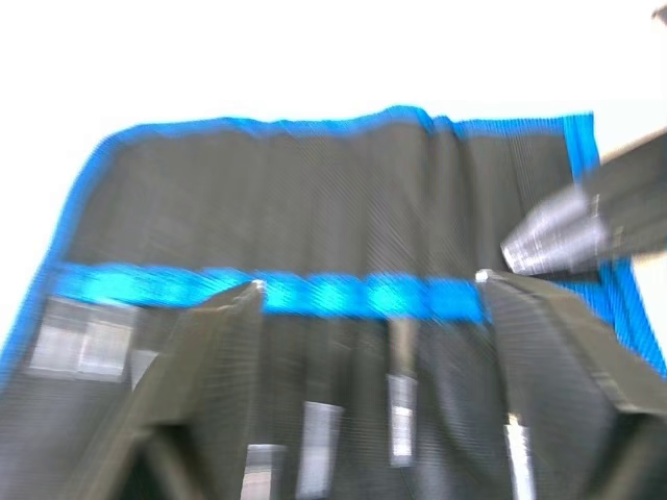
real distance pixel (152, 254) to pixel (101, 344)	3.9 centimetres
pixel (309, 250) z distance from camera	16.1 centimetres
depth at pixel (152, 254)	16.9 centimetres
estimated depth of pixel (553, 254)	13.2 centimetres
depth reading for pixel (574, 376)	6.6 centimetres
